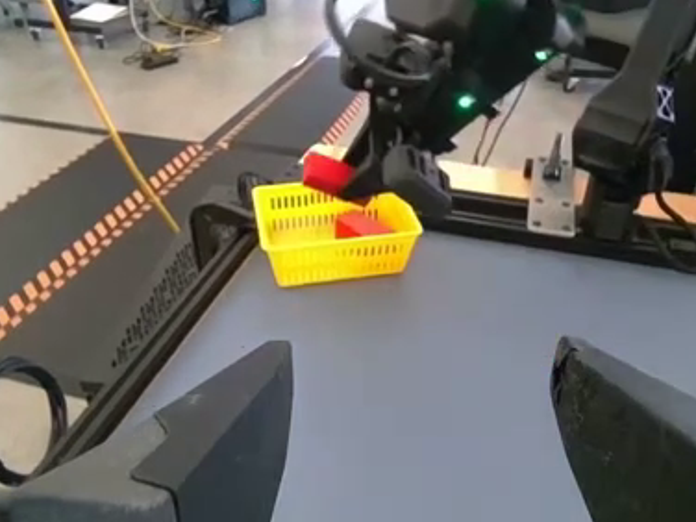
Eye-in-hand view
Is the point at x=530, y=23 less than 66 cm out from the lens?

yes

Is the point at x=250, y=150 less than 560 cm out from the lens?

yes

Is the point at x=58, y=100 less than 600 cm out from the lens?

yes

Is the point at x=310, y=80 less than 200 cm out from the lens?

no

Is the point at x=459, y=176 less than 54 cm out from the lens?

no

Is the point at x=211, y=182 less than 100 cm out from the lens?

no

